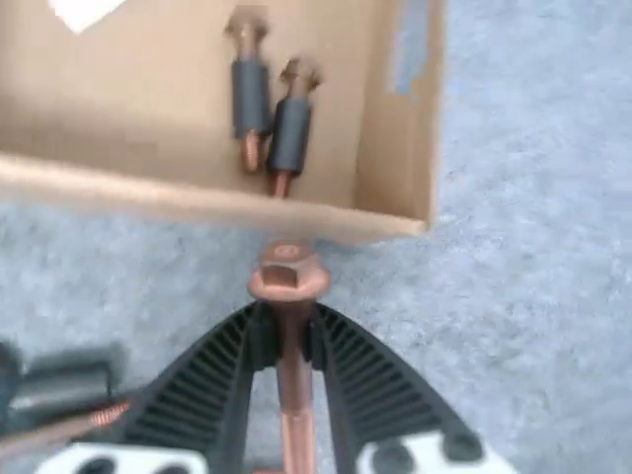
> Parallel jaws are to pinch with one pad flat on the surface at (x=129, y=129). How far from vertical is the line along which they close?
1°
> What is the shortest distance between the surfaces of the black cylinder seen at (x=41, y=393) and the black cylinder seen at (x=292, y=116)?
0.110 m
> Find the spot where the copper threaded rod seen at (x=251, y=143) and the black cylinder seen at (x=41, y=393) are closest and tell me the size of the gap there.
0.105 m
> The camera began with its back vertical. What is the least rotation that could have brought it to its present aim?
69°
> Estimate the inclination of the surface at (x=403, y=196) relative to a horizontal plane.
86°
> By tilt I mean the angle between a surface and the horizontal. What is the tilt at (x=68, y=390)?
9°
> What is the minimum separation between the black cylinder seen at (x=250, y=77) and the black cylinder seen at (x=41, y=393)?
0.114 m
